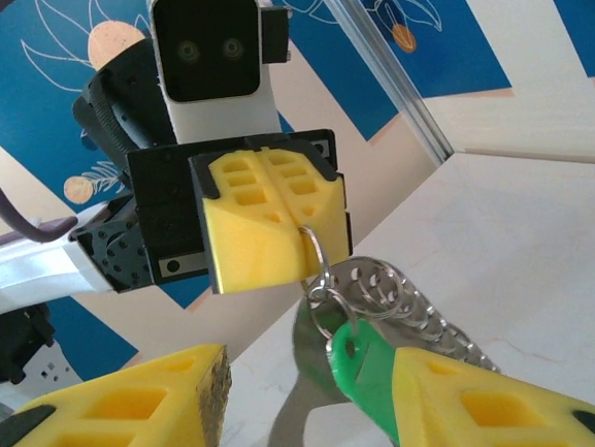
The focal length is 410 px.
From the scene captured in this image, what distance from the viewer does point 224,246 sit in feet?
0.436

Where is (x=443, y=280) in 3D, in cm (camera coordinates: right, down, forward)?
(21.6, 8.3, 59.3)

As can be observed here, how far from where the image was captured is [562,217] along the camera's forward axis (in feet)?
1.740

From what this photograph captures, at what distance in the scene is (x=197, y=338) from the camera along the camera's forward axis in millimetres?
860

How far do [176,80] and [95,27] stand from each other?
2.198 ft

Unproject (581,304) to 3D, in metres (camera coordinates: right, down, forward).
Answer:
(0.304, 0.086, 0.426)

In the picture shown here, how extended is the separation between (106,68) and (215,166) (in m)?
0.117

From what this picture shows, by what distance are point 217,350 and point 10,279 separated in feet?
1.117

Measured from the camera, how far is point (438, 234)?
684mm

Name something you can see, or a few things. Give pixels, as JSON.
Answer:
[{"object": "chain fringe", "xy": [431, 317]}]

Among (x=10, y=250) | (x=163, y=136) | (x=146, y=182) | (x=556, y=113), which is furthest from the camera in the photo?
(x=556, y=113)

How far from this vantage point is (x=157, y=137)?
0.238 meters

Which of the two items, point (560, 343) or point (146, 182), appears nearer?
point (146, 182)

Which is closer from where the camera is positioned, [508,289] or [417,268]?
[508,289]

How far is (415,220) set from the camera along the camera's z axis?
0.767m

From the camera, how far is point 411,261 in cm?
67.8

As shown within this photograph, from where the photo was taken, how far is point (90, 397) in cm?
6.7

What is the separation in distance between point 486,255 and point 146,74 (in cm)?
51.3
